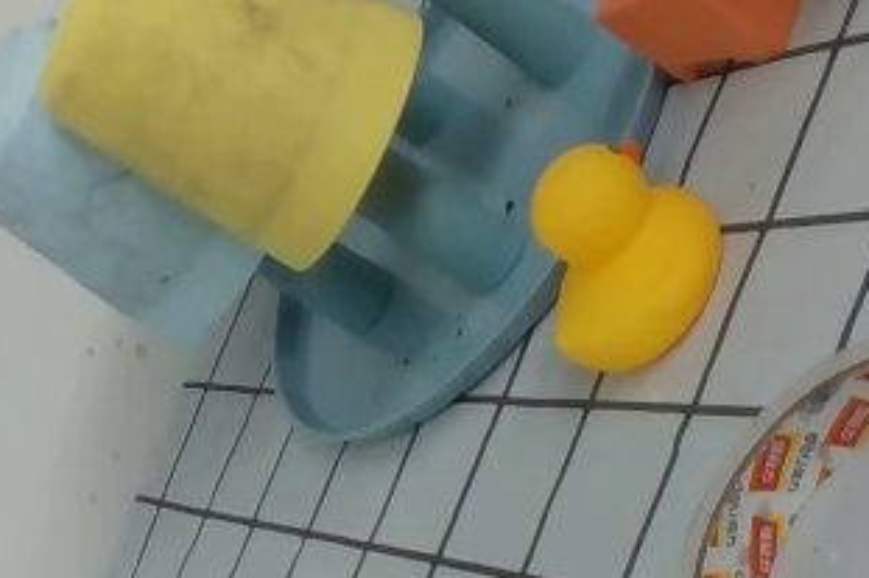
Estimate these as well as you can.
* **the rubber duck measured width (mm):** 37
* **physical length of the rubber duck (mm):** 52
